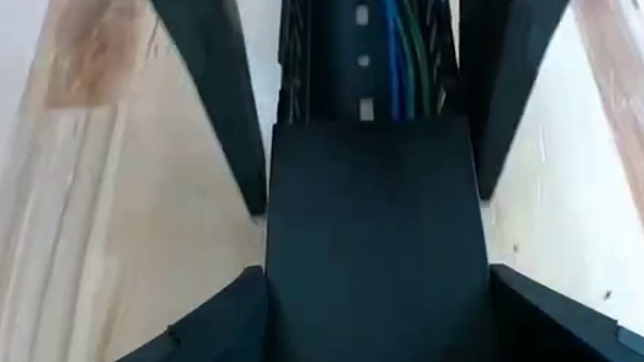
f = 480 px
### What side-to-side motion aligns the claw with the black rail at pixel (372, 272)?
Left: 0.006 metres.

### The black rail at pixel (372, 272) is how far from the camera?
0.094 metres.

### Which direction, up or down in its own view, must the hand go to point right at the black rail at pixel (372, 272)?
Up.

